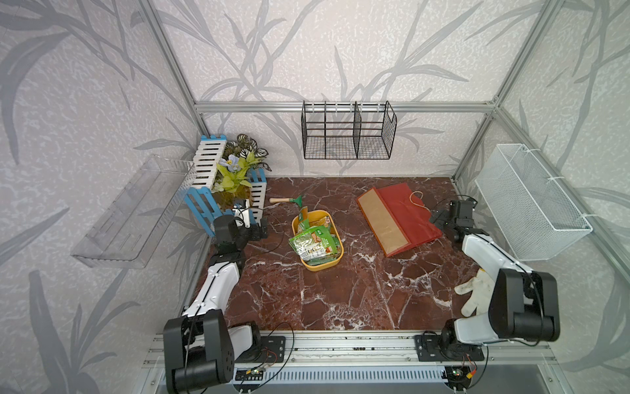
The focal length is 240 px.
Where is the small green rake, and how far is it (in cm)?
(299, 201), 116.1 cm
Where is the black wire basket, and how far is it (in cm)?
(329, 130), 107.8 cm
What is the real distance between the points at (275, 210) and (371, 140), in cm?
54.8
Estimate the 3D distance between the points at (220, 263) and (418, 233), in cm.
74.4
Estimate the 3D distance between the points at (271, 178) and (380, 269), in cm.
69.2
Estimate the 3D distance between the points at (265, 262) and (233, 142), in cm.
50.6
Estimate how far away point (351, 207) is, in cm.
111.9
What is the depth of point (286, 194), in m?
1.17
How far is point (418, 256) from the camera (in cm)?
95.8
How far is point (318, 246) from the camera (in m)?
0.90
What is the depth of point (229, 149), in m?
1.01
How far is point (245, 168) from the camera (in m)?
0.92
